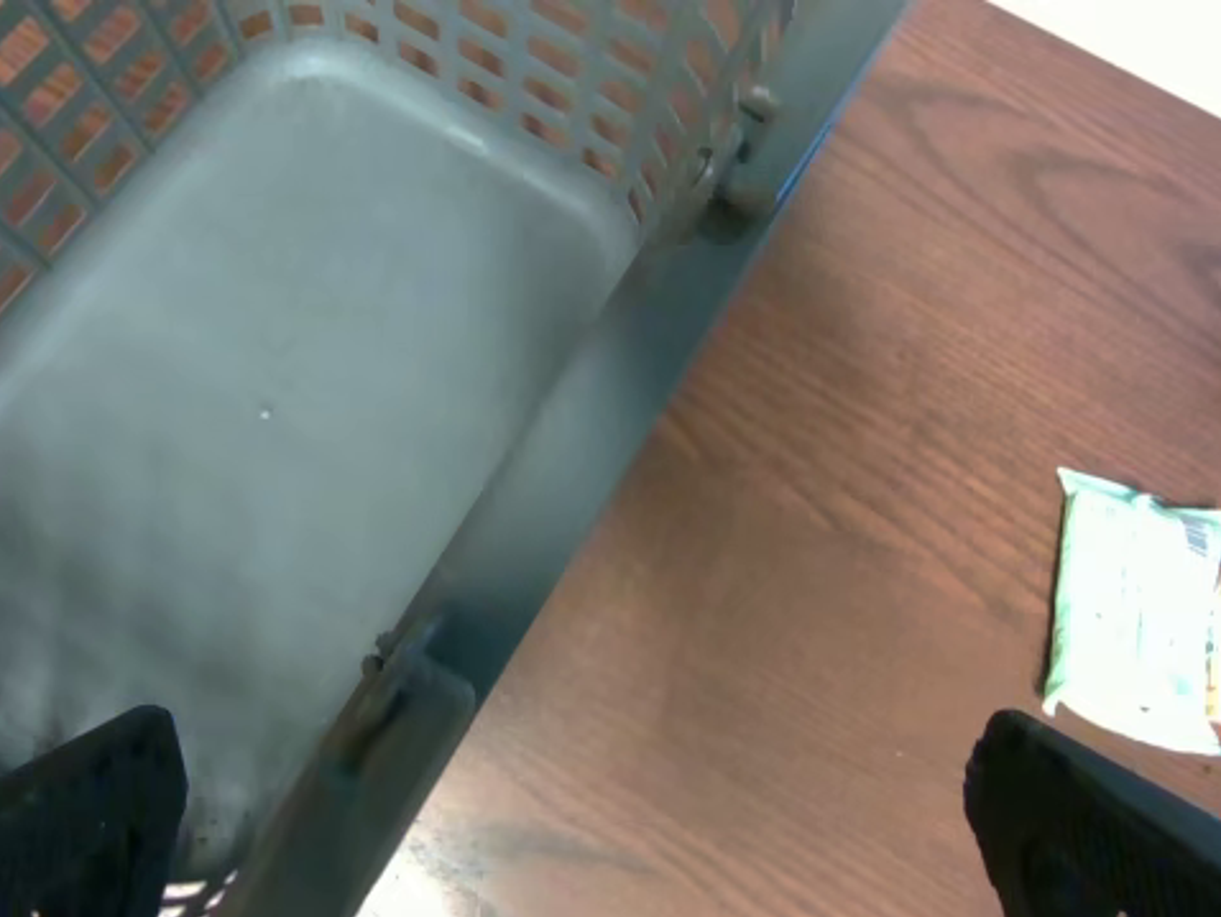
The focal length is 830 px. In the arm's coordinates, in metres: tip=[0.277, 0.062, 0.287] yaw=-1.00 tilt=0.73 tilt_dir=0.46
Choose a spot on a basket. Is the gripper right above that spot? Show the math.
Basket: pixel (151, 522)
Spot straight below the gripper: (499, 705)
Gap right in the image ≈ -0.165 m
Gap up in the image ≈ 0.081 m
Image right, in the arm's axes = (cos(yaw), sin(yaw)) = (cos(-1.00), sin(-1.00)) = (0.540, -0.841)
Image up, in the arm's axes = (-sin(yaw), cos(yaw)) = (0.841, 0.540)
Move = gap right * image right + gap up * image up = -0.165 * (0.540, -0.841) + 0.081 * (0.841, 0.540) = (-0.021, 0.183) m
Target = tip + move = (0.277, 0.062) + (-0.021, 0.183) = (0.256, 0.245) m
Length of the move = sqrt((-0.021)^2 + 0.183^2) = 0.184 m
Lined up (within 0.02 m)? 0.184 >= 0.02, so no
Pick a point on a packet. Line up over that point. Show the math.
Packet: pixel (1140, 553)
Spot straight below the gripper: (499, 705)
Gap right in the image ≈ 0.327 m
Gap up in the image ≈ 0.078 m
Image right, in the arm's axes = (cos(yaw), sin(yaw)) = (cos(-1.00), sin(-1.00)) = (0.540, -0.841)
Image up, in the arm's axes = (-sin(yaw), cos(yaw)) = (0.841, 0.540)
Move = gap right * image right + gap up * image up = 0.327 * (0.540, -0.841) + 0.078 * (0.841, 0.540) = (0.242, -0.233) m
Target = tip + move = (0.277, 0.062) + (0.242, -0.233) = (0.519, -0.171) m
Length of the move = sqrt(0.242^2 + (-0.233)^2) = 0.336 m
Lined up before moving (within 0.02 m)? 0.336 >= 0.02, so no
